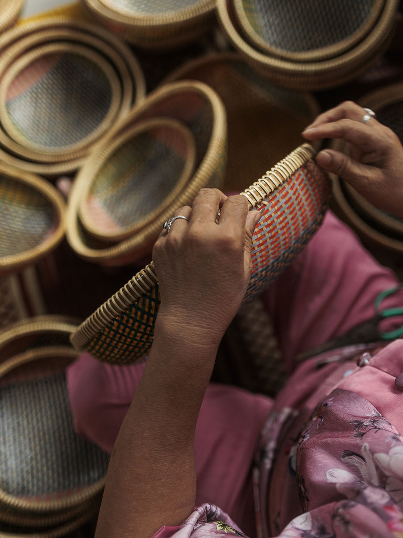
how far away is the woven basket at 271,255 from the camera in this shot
About 52.2 centimetres
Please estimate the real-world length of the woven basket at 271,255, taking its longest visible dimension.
About 23.0 centimetres
